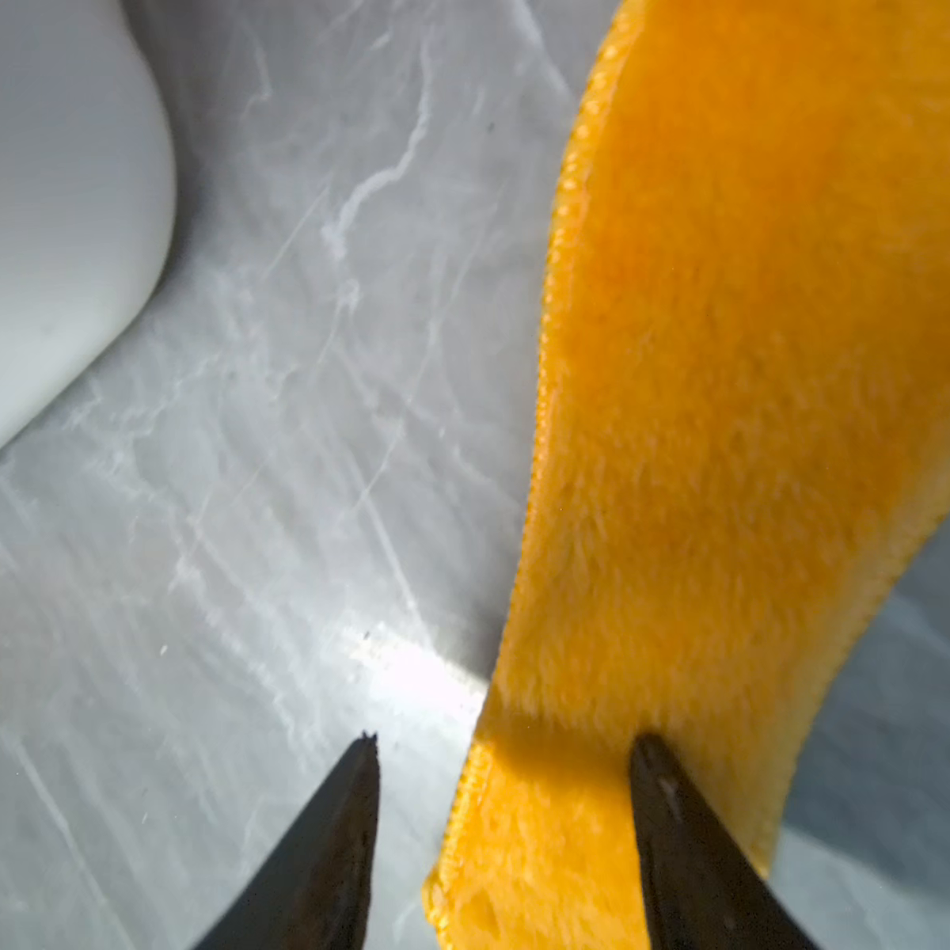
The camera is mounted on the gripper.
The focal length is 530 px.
Q1. Quick one: depth of the orange-yellow insole seen at (x=788, y=370)?
A1. 8.5cm

Q2. You're trying to reach the orange-yellow insole seen at (x=788, y=370). Move left or right?
A2. Right

